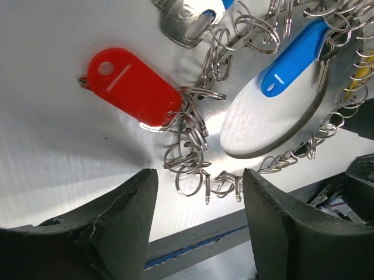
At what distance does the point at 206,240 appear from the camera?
31.1cm

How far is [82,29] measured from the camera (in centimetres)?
9.0

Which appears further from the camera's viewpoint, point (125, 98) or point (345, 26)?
point (345, 26)

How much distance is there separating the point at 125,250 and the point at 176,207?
12.1 centimetres

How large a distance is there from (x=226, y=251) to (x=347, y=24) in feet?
1.151

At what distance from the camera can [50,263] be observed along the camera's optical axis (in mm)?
54

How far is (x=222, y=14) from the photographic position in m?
0.106

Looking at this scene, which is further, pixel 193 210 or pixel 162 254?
pixel 162 254

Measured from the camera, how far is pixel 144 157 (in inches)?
5.90

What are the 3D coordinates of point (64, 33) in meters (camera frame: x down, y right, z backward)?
(-0.036, -0.042, -0.088)

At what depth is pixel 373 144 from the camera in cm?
35.5

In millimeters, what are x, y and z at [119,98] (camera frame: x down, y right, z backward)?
(-17, -28, -108)

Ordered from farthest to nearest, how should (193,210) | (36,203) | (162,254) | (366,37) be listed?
(162,254), (193,210), (366,37), (36,203)

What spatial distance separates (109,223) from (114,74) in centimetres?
5.7

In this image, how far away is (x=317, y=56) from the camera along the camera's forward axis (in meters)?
0.143

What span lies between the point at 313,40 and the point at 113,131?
0.382 feet

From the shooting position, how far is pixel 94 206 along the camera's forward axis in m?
0.090
